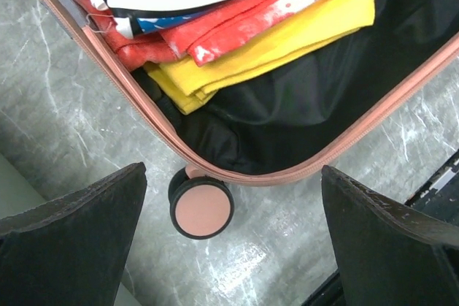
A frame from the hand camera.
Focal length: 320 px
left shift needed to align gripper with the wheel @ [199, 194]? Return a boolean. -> true
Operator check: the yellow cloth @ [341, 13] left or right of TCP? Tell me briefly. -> With respect to the fingers, the yellow cloth @ [341, 13] is located on the right.
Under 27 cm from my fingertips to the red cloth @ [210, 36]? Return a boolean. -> true
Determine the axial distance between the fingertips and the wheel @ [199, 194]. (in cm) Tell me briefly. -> Measured along the approach axis, the fingertips are short of the wheel @ [199, 194] by 4.5 cm.
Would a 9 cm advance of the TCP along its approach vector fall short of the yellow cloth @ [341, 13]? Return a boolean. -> true
